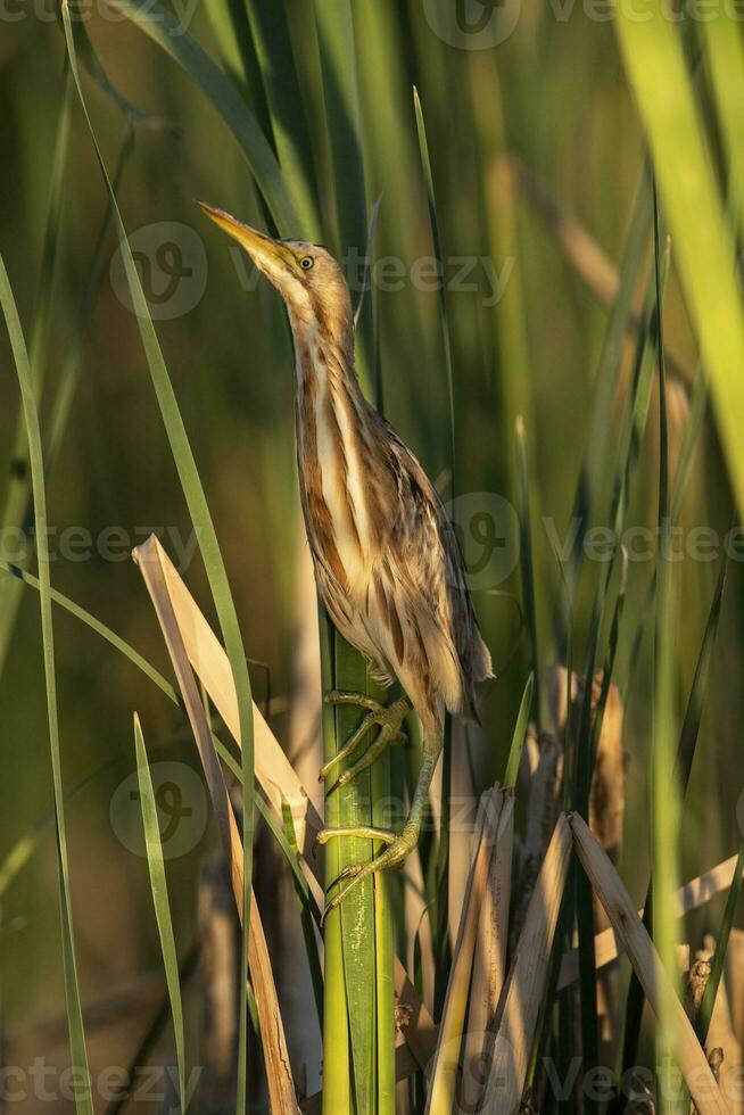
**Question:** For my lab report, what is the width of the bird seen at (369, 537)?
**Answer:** about 0.080 meters

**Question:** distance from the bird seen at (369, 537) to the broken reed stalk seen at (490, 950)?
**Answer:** about 0.242 meters

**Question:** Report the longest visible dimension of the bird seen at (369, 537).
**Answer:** about 0.350 meters

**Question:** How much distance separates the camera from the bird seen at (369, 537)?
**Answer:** about 1.041 meters

